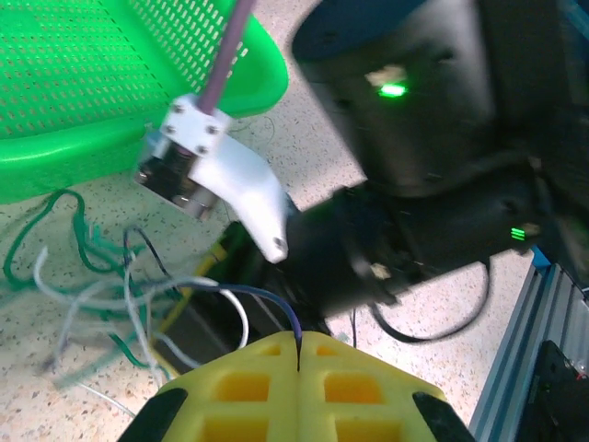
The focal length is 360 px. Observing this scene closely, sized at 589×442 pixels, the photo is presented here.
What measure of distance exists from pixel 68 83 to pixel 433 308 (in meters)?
0.405

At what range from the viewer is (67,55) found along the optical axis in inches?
11.69

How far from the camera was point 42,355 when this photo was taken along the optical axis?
0.197 meters

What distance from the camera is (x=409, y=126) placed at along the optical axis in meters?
0.102

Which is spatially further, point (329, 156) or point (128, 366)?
point (329, 156)

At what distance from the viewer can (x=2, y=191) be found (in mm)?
194

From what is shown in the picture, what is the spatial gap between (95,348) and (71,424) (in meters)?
0.039

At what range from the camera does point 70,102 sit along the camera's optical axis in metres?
0.277

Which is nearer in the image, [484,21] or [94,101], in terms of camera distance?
[484,21]

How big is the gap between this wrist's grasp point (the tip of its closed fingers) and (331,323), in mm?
226

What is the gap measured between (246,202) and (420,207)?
7.0cm

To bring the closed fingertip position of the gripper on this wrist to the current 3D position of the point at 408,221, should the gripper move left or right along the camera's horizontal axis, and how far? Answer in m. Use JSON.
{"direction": "right", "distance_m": 0.043}

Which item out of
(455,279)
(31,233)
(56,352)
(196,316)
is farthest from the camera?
(455,279)

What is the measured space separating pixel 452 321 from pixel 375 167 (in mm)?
341

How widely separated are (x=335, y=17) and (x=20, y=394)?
9.04 inches

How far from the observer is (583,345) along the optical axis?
0.526 m

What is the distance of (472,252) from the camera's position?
0.141 metres

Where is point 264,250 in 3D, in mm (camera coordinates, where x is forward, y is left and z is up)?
(159, 13, -13)

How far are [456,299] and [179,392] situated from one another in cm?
42.1

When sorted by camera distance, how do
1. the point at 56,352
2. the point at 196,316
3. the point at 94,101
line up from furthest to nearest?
the point at 94,101 → the point at 56,352 → the point at 196,316

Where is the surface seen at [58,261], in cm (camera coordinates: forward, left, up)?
(22.3, 14.8, -2.6)

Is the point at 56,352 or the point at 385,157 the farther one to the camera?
the point at 56,352

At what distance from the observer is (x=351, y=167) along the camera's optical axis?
442 millimetres

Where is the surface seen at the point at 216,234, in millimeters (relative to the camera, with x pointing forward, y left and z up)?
(294, 64, -11)

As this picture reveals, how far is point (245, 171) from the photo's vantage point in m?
0.152

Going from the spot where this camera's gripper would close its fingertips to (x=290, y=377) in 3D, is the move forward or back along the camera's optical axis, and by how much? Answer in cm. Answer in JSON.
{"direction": "back", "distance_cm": 2.5}

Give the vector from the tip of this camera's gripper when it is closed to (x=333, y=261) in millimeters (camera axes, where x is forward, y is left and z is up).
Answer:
(61, -15, 17)
